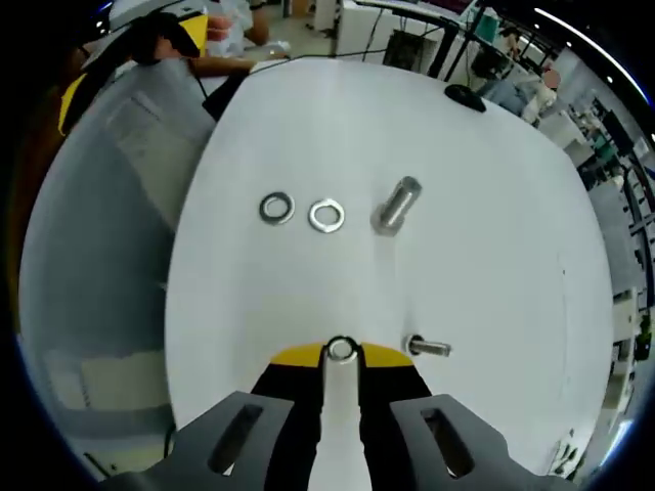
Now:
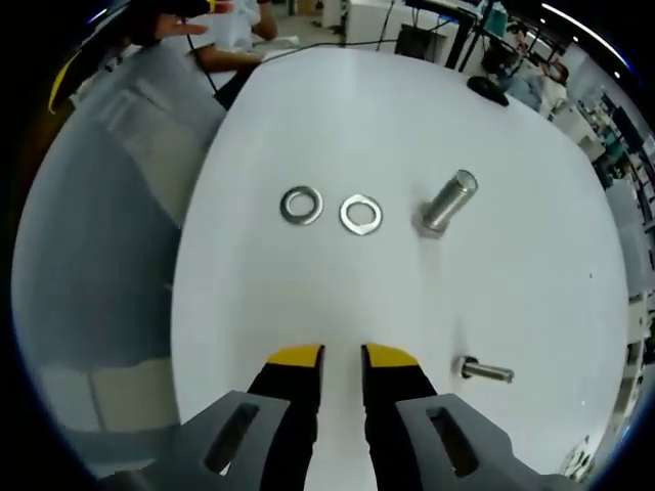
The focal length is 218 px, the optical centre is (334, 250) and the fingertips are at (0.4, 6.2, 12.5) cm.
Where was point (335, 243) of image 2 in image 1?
[304, 241]
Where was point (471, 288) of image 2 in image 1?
[423, 279]
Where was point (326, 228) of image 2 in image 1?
[297, 227]
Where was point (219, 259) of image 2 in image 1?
[208, 256]
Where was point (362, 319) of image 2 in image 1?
[330, 311]
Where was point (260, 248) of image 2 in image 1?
[242, 244]
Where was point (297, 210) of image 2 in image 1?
[273, 212]
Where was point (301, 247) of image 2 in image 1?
[277, 245]
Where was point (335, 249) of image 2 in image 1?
[304, 246]
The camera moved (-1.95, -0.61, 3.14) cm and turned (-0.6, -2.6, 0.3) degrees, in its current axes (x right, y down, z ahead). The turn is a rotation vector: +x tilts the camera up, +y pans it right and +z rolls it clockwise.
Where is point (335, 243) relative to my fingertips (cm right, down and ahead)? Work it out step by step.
Match in image 1: (304, 241)
Lens distortion: small
Corrected for the turn = (304, 241) rotated by (0.6, 2.6, -0.3) degrees = (314, 239)
Shift in x = 314 - 335 = -21 px
Pixels from centre = 314 - 334 = -20 px
Depth = (focal length * move right - pixels from centre * move ahead) / shift = (218 * (-1.95) - (-20) * 3.14) / (-21) = (-425.1 - (-62.8)) / (-21) = -362.3 / (-21) = 17.3 cm
Right of the camera = (x - centre x) * depth / focal length = (335 - 334) * 17.3 / 218 = 0.1 cm
Down from the camera = (y - centre y) * depth / focal length = (243 - 250) * 17.3 / 218 = -0.6 cm
Offset = (right, down, depth) - fingertips = (0.1, -0.6, 17.3) - (0.4, 6.2, 12.5) = (-0.3, -6.8, 4.8) cm
Would closing now pinch that exact spot? no
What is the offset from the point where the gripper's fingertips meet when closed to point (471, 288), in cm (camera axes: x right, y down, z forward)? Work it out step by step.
Match in image 1: (423, 279)
Lens distortion: too large to triangulate
Depth ≈ 15.7 cm
Right of the camera ≈ 11.6 cm
Down from the camera ≈ 3.3 cm
Offset = (right, down, depth) - fingertips = (11.6, 3.3, 15.7) - (0.4, 6.2, 12.5) = (11.2, -2.9, 3.2) cm
Would closing now pinch that exact spot? no
